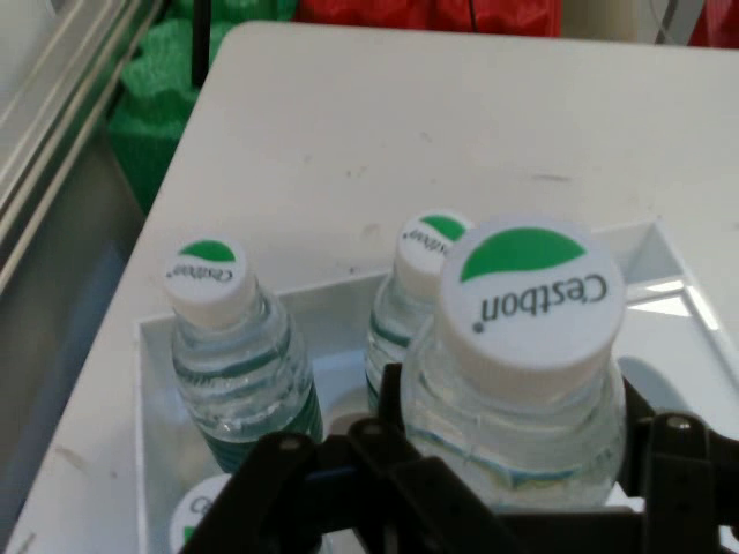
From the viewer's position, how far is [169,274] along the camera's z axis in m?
0.252

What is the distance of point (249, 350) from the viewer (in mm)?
279

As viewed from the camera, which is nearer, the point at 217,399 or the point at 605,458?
the point at 605,458

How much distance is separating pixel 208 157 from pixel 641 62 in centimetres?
37.3

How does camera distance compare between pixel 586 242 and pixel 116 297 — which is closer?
pixel 586 242

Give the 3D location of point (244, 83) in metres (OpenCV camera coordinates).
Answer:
(-0.110, -0.168, 0.612)

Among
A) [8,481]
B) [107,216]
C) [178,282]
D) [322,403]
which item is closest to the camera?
[178,282]

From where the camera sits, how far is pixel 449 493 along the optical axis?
105 millimetres

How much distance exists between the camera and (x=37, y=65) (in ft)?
2.167

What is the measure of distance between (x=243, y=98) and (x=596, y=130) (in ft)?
0.961

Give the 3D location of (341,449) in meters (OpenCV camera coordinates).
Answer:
(-0.006, 0.034, 0.137)

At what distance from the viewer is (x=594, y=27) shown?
1.392 m

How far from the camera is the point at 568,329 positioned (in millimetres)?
125

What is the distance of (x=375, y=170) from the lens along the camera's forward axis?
0.543m

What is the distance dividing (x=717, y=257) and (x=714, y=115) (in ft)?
0.476

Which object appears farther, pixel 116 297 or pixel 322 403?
pixel 116 297

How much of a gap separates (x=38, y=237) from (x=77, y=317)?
0.136 metres

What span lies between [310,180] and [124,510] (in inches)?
10.52

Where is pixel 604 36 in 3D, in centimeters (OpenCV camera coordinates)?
(45.7, -47.0, 137.6)

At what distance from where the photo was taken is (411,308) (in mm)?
274

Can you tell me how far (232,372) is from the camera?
281 millimetres

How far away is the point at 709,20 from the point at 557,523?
803 millimetres

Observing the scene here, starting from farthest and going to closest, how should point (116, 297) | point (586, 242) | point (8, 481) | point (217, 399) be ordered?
point (8, 481) → point (116, 297) → point (217, 399) → point (586, 242)
